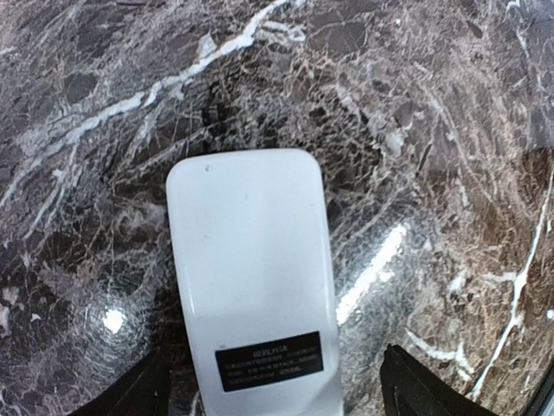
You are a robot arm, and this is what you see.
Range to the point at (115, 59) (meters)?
0.108 m
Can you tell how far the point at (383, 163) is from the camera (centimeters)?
12.6 cm
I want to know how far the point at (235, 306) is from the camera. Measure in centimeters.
9.3 cm
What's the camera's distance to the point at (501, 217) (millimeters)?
141 mm
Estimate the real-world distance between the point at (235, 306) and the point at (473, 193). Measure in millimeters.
137 mm
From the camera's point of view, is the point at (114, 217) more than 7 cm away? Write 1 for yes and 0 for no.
1
